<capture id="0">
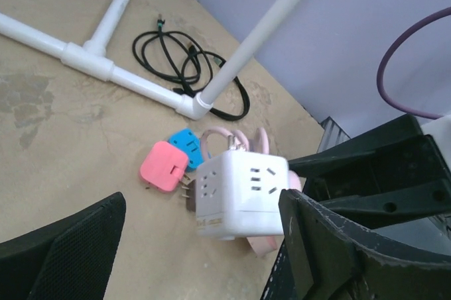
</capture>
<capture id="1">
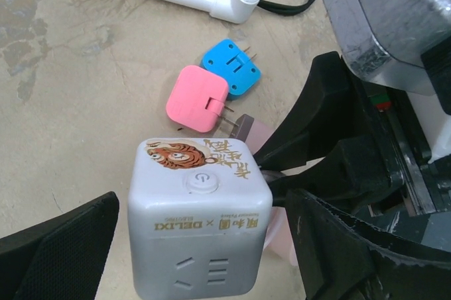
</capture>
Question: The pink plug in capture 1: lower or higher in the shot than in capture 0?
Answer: Higher.

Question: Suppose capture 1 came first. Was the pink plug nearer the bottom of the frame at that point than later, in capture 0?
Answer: No.

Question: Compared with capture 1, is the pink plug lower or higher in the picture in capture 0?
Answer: Lower.

